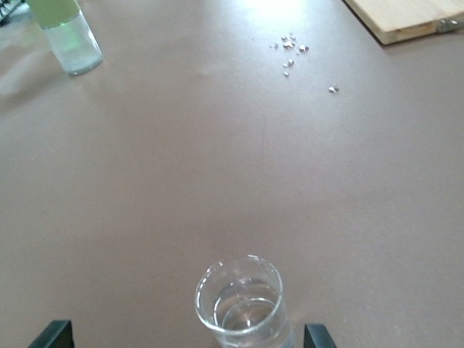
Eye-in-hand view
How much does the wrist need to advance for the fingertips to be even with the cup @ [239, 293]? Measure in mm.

110 mm

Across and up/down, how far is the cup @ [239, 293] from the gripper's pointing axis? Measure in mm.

27 mm to the right; 28 mm down

